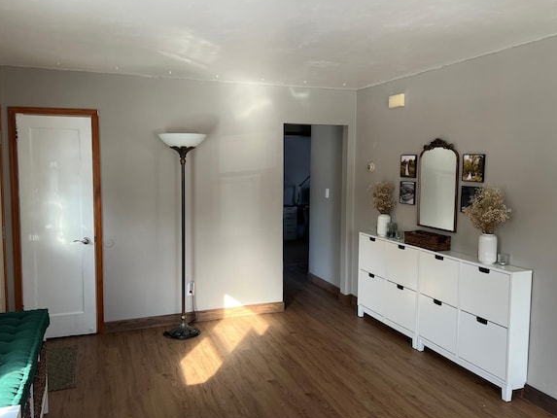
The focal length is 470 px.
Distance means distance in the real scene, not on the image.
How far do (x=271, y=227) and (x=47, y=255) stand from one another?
217cm

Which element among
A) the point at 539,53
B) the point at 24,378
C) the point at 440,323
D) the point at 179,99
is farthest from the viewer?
the point at 179,99

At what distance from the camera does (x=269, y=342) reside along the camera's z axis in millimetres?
4285

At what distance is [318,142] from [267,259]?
1.83 metres

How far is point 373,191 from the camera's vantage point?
15.7ft

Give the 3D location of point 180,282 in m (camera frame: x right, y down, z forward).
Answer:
(-0.97, 0.73, 4.69)

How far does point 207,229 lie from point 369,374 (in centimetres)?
207

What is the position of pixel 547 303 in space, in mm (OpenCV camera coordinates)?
(1780, 626, 3166)

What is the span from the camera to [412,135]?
438 centimetres

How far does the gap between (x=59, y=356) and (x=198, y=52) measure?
2698mm

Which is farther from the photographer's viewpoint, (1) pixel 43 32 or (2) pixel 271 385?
(2) pixel 271 385

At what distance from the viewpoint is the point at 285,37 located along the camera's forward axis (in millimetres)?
3007

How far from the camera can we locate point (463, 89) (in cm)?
378

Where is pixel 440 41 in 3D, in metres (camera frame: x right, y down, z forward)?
(1.08, -1.12, 3.16)

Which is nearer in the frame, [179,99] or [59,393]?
[59,393]

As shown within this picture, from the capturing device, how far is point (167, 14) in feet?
8.38

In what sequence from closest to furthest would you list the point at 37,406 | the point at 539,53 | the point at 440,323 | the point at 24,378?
the point at 24,378, the point at 37,406, the point at 539,53, the point at 440,323

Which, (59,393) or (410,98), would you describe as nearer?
(59,393)

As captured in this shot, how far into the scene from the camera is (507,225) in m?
3.42

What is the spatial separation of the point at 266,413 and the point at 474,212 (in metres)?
2.01

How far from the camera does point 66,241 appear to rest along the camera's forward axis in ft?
13.9

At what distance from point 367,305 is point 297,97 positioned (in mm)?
2258

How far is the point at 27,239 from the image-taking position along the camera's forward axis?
413cm
